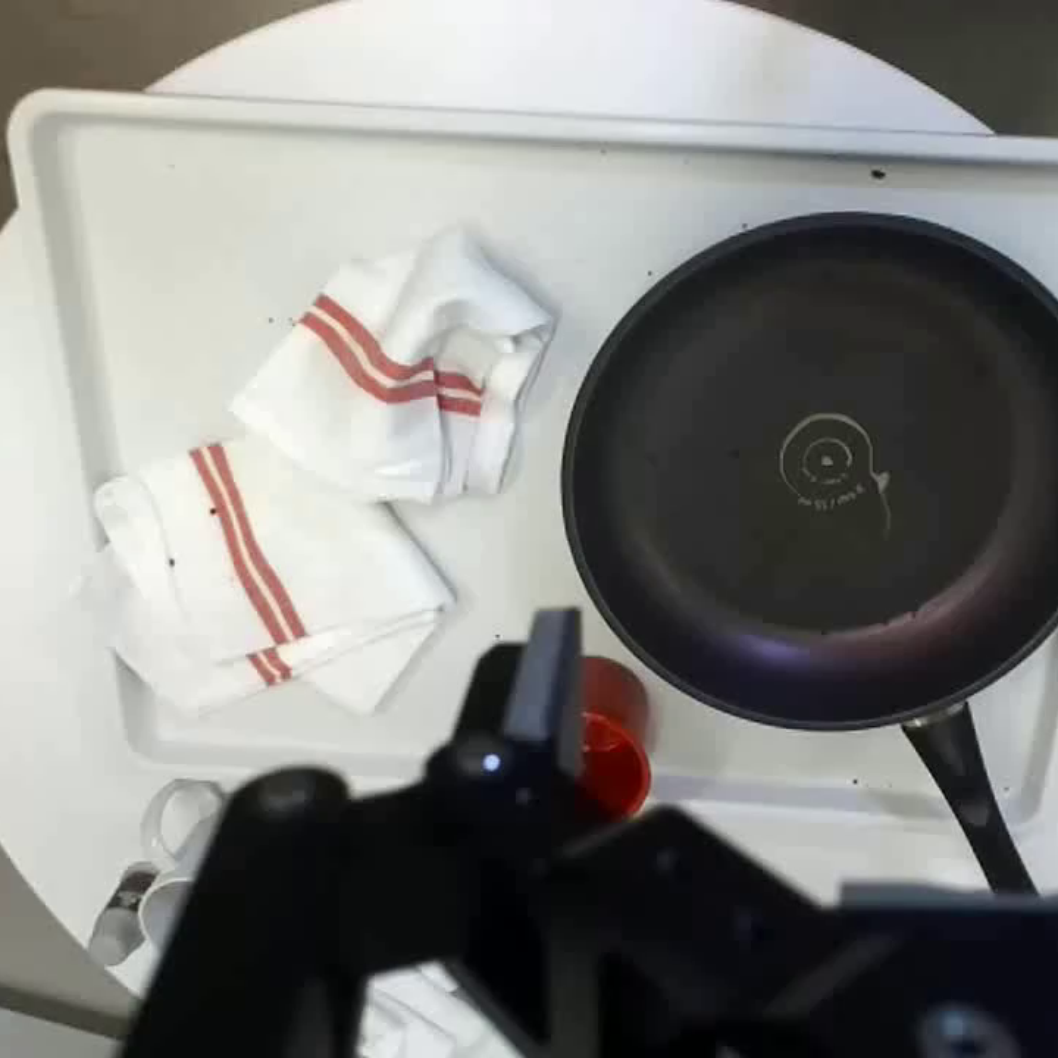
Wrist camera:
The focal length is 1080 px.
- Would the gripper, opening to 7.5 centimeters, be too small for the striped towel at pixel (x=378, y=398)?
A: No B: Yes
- B
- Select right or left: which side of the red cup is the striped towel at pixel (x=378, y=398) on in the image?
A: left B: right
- A
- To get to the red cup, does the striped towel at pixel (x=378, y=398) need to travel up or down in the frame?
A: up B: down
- B
